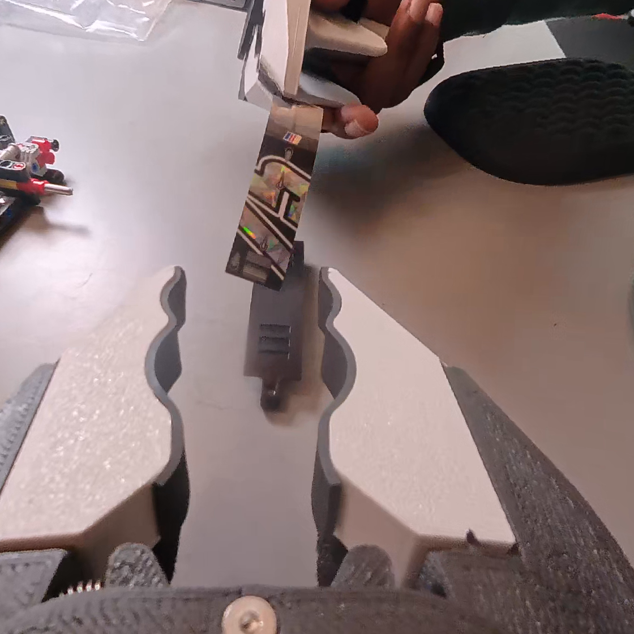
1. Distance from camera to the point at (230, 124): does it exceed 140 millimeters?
Yes.
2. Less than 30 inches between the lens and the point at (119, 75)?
Yes.
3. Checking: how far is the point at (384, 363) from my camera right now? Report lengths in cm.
Approx. 9.8 centimeters.
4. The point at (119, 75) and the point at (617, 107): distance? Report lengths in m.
Approx. 0.372 meters.
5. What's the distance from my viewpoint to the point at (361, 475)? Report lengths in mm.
Approx. 73 millimeters.
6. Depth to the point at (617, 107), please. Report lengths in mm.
Approx. 343 millimeters.
